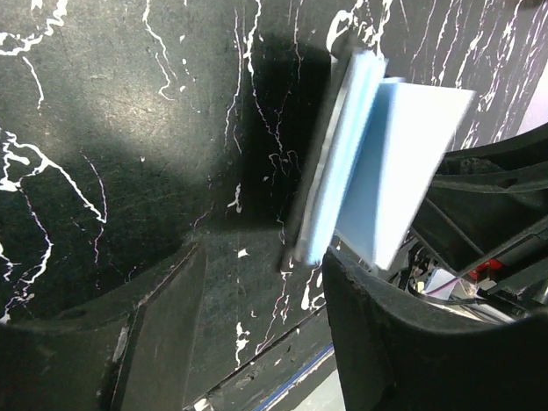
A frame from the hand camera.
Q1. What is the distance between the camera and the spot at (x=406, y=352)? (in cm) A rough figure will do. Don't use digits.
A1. Six centimetres

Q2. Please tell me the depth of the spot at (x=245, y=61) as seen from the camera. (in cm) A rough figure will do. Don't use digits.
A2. Fourteen centimetres

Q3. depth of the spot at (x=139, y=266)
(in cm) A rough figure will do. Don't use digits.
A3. Fourteen centimetres

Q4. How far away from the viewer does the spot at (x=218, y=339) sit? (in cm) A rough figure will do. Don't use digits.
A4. Twenty centimetres

